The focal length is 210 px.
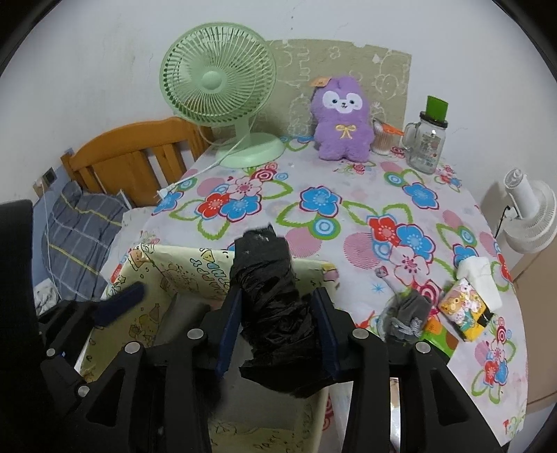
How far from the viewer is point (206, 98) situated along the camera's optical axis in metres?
0.30

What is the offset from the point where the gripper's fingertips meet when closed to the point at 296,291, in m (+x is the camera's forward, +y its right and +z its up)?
(-0.007, 0.011, 0.006)

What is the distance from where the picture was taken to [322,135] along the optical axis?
425 millimetres

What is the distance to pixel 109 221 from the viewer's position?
2.204 feet

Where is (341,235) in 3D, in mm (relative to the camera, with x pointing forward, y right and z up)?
(304, 95, 4)

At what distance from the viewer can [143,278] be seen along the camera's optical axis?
0.19 m

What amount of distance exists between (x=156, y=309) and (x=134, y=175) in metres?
0.74

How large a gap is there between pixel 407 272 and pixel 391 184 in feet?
0.70

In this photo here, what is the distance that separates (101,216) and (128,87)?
0.52 m

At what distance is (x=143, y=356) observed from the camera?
0.06 meters

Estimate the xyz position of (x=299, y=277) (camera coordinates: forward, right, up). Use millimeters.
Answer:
(171, 18, -31)

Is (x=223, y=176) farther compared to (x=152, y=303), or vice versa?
(x=223, y=176)

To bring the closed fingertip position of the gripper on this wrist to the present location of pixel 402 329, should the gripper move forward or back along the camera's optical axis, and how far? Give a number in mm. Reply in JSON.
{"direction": "forward", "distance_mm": 44}

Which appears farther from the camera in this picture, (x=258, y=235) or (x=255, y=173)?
(x=255, y=173)

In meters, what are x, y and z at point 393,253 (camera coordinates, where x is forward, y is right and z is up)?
(0.273, 0.167, -0.020)

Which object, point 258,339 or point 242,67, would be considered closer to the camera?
point 258,339

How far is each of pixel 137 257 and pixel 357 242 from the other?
27.9cm

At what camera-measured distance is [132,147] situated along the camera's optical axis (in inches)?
23.59

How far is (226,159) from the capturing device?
1.515ft

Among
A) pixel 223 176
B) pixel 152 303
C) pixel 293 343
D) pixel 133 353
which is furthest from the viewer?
pixel 223 176

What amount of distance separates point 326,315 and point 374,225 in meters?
0.26

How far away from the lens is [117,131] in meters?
0.55

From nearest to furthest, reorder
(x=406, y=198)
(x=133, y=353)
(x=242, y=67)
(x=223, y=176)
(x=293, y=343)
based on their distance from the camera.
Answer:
(x=133, y=353) → (x=293, y=343) → (x=242, y=67) → (x=406, y=198) → (x=223, y=176)

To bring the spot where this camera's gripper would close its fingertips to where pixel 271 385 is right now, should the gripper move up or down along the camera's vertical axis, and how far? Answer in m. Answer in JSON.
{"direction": "down", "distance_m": 0.043}

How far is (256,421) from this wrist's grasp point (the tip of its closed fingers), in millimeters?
142

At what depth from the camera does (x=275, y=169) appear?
44.0cm

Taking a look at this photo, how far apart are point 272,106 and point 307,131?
0.398 ft
